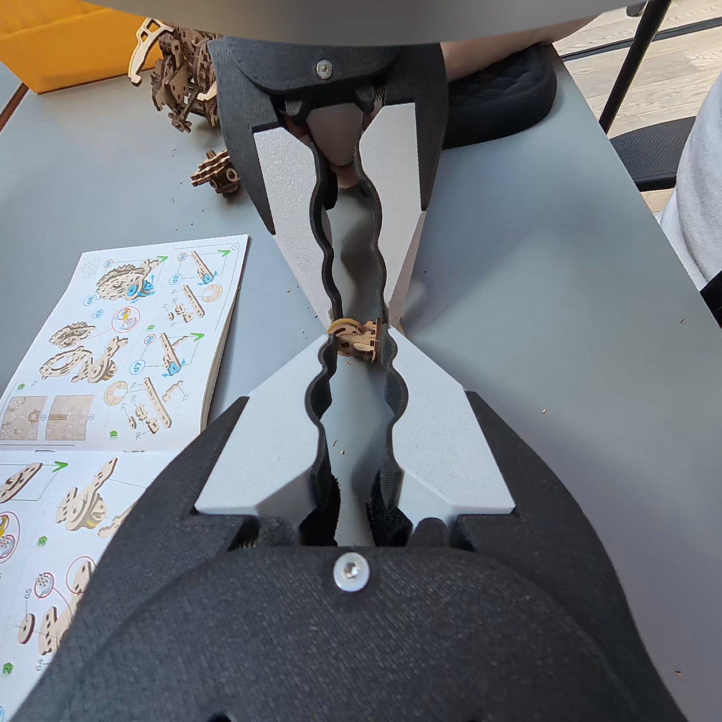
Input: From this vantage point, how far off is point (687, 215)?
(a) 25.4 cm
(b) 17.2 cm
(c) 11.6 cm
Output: (b)
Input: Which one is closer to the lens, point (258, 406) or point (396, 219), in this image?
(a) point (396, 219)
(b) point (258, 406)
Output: (b)
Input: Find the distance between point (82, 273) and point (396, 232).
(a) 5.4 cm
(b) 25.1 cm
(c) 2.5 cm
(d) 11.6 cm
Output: (b)
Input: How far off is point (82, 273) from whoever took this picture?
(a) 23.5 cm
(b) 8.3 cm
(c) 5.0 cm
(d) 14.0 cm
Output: (a)
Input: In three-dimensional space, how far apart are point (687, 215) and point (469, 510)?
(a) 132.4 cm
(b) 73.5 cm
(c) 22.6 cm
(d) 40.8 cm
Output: (c)
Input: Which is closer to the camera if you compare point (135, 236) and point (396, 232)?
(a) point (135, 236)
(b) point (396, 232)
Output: (b)
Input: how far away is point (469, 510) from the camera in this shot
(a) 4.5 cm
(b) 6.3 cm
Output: (b)
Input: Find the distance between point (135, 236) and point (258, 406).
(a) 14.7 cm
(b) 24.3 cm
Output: (b)
